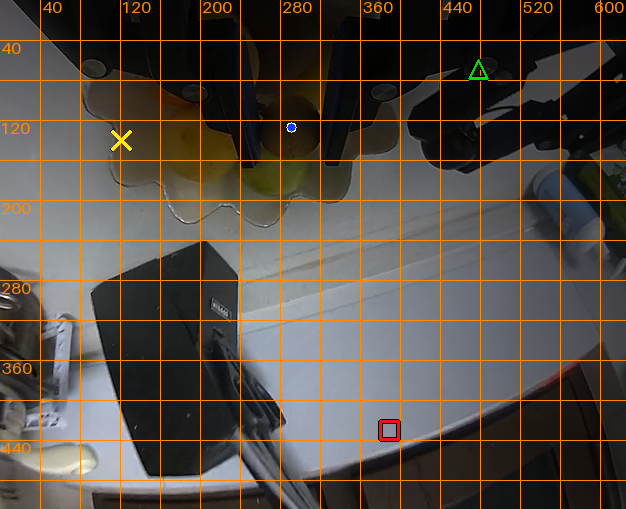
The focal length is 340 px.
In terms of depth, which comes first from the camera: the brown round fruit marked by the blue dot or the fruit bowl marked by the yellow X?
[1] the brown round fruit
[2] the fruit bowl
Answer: [1] the brown round fruit
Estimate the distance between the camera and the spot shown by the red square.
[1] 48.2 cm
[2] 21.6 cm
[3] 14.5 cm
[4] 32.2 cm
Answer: [4] 32.2 cm
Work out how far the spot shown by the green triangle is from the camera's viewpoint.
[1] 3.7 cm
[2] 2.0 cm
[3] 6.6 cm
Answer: [3] 6.6 cm
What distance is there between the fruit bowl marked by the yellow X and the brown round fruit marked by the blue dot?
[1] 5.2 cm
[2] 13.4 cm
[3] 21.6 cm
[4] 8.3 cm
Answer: [2] 13.4 cm
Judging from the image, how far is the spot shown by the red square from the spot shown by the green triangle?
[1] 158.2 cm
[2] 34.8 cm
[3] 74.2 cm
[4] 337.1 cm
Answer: [2] 34.8 cm
